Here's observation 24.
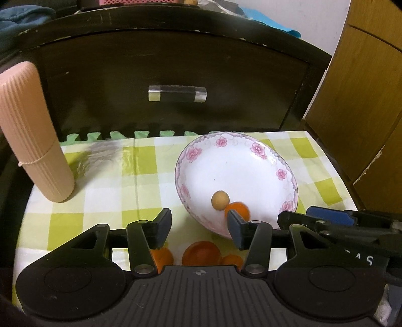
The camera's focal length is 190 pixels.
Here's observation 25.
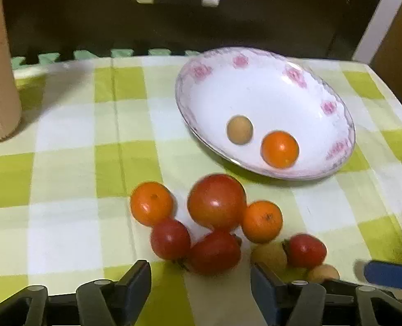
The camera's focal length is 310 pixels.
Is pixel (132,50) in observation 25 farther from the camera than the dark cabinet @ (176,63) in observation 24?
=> Yes.
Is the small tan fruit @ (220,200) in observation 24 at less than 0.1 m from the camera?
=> No.
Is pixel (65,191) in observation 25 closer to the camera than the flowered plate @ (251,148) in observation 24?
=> Yes.
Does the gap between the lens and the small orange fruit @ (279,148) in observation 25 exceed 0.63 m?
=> No.
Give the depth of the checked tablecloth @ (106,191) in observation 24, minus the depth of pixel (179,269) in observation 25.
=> 0.034 m.
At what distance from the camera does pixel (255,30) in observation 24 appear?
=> Roughly 0.211 m.
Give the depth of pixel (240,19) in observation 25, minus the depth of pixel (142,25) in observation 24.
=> 0.167 m.
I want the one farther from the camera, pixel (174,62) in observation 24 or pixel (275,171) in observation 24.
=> Pixel (275,171) in observation 24.
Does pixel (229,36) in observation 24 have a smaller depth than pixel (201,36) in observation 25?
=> Yes.
